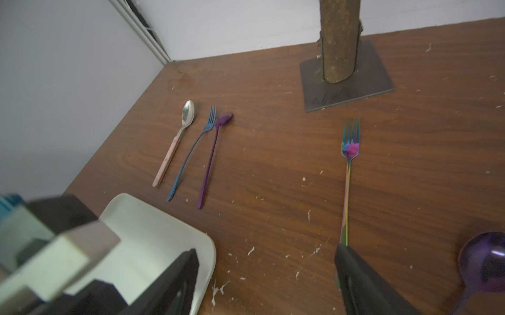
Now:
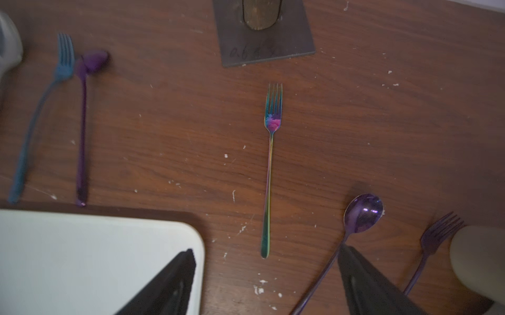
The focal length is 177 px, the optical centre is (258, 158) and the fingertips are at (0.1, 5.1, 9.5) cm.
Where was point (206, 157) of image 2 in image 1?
[287, 179]
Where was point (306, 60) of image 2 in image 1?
[385, 97]
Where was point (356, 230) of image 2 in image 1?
[484, 283]
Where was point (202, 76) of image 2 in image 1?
[288, 120]
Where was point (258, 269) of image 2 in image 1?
[332, 302]
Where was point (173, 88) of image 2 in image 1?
[268, 130]
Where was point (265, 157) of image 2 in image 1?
[342, 181]
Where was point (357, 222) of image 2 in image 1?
[483, 271]
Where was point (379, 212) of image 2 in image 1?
out of view
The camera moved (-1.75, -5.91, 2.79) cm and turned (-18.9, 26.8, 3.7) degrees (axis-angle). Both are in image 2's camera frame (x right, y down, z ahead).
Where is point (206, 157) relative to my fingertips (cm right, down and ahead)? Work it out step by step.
Same point in image 1: (287, 179)
Lens distortion: small
Without the rotation = (287, 179) rotated by (18.9, -26.8, -3.7) degrees = (201, 119)
Shift in y = 119 - 157 = -38 px
Pixels from centre = 119 - 158 = -39 px
Depth = (focal length × move down - pixels from centre × move ahead) / shift = (177 × (-5.91) - (-39) × 2.79) / (-38) = (-1046.07 - (-108.81)) / (-38) = -937.26 / (-38) = 24.7 cm
Right of the camera = (x - centre x) × depth / focal length = (206 - 258) × 24.7 / 177 = -7.3 cm
Down from the camera = (y - centre y) × depth / focal length = (157 - 158) × 24.7 / 177 = -0.1 cm
From the fingertips = (right, down, depth) - fingertips = (-7.3, -0.1, 24.7) - (0.1, 5.1, 9.5) = (-7.4, -5.2, 15.2) cm
Between the fingers? no
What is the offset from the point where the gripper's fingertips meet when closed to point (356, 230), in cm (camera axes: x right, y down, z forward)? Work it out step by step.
Same point in image 1: (484, 283)
Lens distortion: small
Without the rotation = (484, 283) rotated by (18.9, -26.8, -3.7) degrees = (332, 179)
Shift in y = 179 - 230 = -51 px
Pixels from centre = 179 - 158 = 21 px
Depth = (focal length × move down - pixels from centre × move ahead) / shift = (177 × (-5.91) - 21 × 2.79) / (-51) = (-1046.07 - 58.59) / (-51) = -1104.66 / (-51) = 21.7 cm
Right of the camera ≈ 11.9 cm
Down from the camera ≈ 8.3 cm
From the fingertips = (right, down, depth) - fingertips = (11.9, 8.3, 21.7) - (0.1, 5.1, 9.5) = (11.8, 3.2, 12.2) cm
Between the fingers? no
